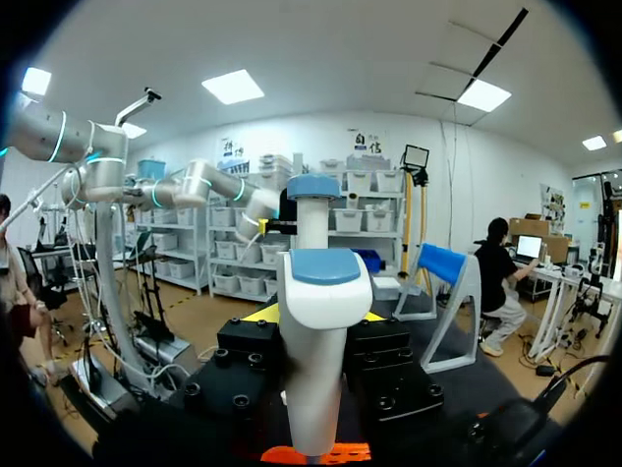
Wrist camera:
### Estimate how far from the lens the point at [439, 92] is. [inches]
That's 66.3 in.

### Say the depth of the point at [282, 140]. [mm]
It's roughly 2742 mm from the lens.

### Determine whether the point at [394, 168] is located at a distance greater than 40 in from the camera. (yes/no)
yes

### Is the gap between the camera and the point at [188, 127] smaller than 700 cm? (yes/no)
yes

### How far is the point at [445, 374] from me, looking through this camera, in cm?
Somewhere near 31.1 cm.

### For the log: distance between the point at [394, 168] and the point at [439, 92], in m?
Best guess: 1.219 m.

